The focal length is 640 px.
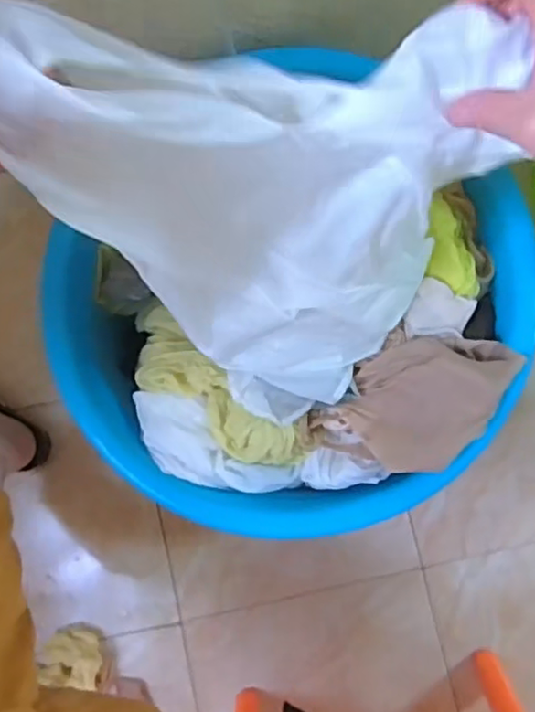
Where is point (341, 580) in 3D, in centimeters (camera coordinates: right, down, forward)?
(8.9, 27.0, 77.2)

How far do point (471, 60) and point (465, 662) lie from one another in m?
0.682

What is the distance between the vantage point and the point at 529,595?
749 mm

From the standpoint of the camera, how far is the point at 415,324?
63.0cm

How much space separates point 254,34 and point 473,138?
417mm

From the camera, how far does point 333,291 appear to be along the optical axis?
517mm

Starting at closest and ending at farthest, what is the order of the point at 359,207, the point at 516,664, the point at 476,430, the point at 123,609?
the point at 359,207
the point at 476,430
the point at 516,664
the point at 123,609

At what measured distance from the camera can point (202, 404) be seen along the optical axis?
651 mm

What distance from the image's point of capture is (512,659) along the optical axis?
740 mm

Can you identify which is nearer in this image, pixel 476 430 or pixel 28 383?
pixel 476 430

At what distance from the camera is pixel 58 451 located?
2.675ft

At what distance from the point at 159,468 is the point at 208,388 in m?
0.093

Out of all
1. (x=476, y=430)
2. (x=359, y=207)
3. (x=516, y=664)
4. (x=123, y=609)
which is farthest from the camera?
(x=123, y=609)

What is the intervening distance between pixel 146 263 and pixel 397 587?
1.701ft

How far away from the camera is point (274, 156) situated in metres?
0.382

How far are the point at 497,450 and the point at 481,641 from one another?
8.75 inches

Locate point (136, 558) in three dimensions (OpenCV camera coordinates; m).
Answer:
(-0.159, 0.247, 0.785)

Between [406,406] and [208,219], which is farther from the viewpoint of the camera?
[406,406]

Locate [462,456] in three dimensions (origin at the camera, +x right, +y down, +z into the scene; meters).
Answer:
(0.182, 0.094, 0.598)

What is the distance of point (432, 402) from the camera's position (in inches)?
24.02

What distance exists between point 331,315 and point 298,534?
228 millimetres

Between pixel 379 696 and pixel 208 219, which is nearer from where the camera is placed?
pixel 208 219

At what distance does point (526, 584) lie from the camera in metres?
0.752
